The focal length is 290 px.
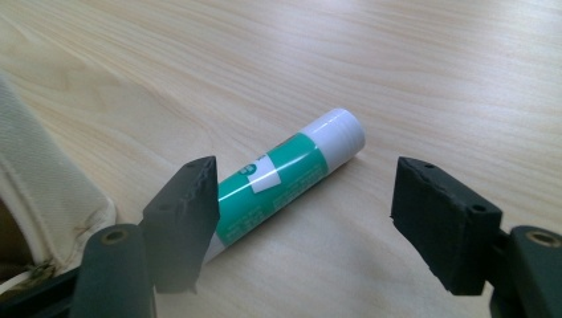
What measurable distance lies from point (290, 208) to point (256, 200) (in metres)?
0.026

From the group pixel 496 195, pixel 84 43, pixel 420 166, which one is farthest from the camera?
pixel 84 43

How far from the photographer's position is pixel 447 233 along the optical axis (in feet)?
0.239

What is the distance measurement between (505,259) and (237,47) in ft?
0.678

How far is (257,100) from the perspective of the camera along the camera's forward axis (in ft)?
0.609

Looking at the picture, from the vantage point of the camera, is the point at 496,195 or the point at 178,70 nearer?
the point at 496,195

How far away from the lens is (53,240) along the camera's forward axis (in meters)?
0.109

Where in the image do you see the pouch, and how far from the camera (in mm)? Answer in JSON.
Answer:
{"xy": [47, 192], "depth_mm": 101}

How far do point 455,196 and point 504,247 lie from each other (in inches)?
0.58

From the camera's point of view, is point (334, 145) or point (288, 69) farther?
point (288, 69)

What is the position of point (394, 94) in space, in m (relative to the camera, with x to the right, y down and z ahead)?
(0.072, -0.041, 0.182)

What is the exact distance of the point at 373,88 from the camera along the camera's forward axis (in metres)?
0.186

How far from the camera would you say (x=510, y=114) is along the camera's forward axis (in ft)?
0.550

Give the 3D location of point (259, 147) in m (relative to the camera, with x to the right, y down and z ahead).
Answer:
(-0.012, -0.007, 0.164)

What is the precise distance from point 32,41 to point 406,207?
31.0cm

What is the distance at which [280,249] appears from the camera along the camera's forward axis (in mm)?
130

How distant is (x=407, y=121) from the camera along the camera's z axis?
169 mm

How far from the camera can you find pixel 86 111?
0.188 meters
